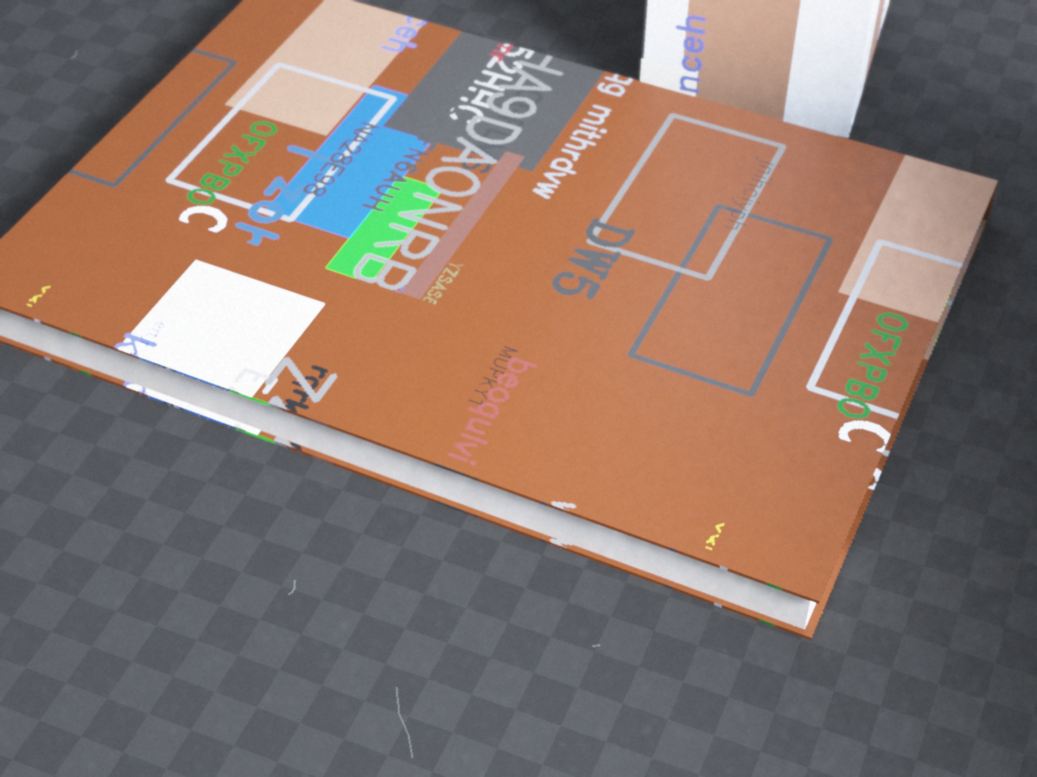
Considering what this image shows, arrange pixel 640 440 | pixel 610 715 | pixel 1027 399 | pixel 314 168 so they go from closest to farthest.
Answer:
pixel 610 715, pixel 640 440, pixel 1027 399, pixel 314 168

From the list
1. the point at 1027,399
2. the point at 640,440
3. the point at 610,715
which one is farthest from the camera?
the point at 1027,399

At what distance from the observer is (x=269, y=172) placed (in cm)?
45.7

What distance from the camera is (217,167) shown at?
0.458 metres

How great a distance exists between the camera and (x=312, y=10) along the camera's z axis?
50.9 centimetres

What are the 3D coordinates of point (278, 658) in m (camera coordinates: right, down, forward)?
(-0.051, 0.058, 0.367)

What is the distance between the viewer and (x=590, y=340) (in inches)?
16.32

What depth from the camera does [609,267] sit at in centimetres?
43.3

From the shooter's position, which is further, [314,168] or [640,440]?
[314,168]

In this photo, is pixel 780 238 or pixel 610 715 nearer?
pixel 610 715

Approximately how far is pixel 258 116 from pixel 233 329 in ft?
0.274

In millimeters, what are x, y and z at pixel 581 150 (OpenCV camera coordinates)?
(17, -64, 465)

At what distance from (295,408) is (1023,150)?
8.93 inches

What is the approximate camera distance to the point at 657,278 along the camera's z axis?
1.410ft

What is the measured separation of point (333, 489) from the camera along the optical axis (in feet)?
1.313

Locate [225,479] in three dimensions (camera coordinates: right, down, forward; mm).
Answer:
(-68, 21, 402)

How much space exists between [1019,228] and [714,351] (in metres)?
0.109

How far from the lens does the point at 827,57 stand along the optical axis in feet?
1.556

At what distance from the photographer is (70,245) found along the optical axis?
437 mm

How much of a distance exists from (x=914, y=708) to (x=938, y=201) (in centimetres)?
15.0

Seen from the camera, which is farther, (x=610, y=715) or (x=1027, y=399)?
(x=1027, y=399)

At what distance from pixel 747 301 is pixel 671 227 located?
0.106 ft

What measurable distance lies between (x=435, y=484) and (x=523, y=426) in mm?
24
